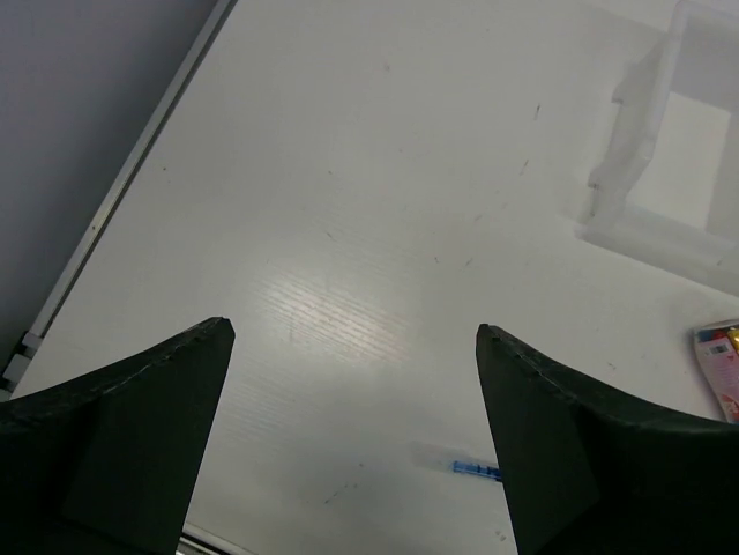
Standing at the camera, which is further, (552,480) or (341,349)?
(341,349)

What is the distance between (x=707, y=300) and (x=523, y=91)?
0.782ft

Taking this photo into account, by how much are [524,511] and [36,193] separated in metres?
0.421

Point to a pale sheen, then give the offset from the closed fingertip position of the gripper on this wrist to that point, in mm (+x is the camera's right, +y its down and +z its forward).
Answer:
(335, 330), offset (-21, 22, 214)

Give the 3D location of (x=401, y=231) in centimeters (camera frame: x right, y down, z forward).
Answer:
(2.6, -4.2, 38.0)

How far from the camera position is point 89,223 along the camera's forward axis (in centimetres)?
41.6

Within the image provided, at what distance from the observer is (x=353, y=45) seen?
41.2 cm

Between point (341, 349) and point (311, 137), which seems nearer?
point (341, 349)

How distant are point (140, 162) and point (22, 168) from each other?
8.3cm

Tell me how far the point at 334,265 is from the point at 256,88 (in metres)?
0.175

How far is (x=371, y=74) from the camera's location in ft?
1.334

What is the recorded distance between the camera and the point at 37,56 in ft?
1.063

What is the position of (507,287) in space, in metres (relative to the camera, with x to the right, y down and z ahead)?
(0.114, 0.005, 0.374)

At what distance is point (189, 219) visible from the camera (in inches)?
14.82

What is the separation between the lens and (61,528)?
0.073 m

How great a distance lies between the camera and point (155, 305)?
1.189 ft

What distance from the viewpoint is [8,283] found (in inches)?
14.40

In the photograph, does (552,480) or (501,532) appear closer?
(552,480)
